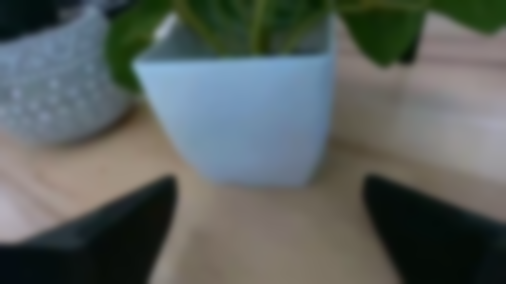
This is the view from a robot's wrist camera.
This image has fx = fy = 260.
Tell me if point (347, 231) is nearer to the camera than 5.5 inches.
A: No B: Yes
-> B: Yes
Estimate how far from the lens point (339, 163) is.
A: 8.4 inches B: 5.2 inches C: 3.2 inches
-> B: 5.2 inches
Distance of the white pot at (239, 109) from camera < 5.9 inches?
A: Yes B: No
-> A: Yes
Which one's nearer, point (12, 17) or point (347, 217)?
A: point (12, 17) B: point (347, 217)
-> B: point (347, 217)
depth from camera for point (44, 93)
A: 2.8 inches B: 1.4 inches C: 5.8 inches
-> C: 5.8 inches
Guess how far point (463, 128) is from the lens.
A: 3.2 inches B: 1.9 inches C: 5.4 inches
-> C: 5.4 inches
